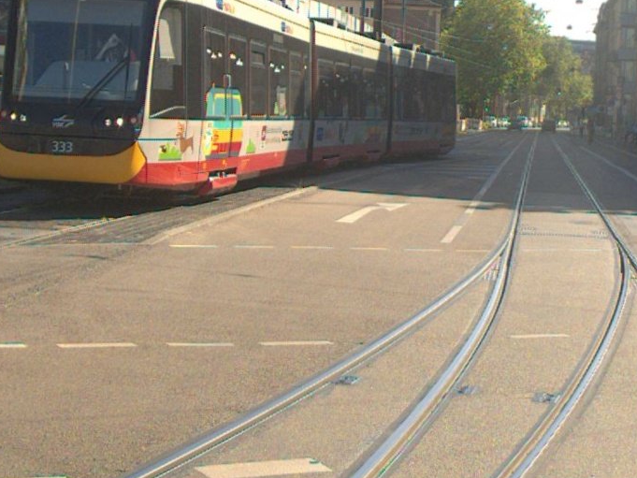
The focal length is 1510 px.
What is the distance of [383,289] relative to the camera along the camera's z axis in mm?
14096

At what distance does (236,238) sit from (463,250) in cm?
279

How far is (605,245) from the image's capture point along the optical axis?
19.9m

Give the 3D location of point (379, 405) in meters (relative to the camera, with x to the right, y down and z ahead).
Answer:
(0.34, 0.89, 8.57)

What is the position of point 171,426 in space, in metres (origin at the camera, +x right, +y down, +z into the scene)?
(-0.74, 0.90, 7.77)

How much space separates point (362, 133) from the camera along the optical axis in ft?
126

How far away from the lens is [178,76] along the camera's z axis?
20817 mm

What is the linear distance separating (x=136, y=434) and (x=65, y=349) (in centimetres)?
250

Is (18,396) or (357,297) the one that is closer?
(18,396)

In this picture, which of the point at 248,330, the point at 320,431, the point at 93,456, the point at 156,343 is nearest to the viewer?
the point at 93,456

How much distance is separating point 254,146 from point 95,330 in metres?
14.8

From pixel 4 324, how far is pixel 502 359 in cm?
355

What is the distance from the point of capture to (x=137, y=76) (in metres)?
20.3

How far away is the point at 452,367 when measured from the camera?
32.8 ft

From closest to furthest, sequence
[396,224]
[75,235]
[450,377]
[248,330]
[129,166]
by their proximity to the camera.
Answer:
[450,377]
[248,330]
[75,235]
[129,166]
[396,224]

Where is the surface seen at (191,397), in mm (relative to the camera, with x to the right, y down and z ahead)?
(-712, 844, 8632)

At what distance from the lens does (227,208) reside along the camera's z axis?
23.5 metres

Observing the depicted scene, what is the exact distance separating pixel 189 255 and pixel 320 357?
6.20m

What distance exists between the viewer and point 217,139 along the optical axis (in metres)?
22.5

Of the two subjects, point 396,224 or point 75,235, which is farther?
point 396,224

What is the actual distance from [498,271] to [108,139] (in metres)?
6.03

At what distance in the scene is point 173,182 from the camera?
20.7 meters

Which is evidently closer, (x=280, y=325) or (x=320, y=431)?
(x=320, y=431)
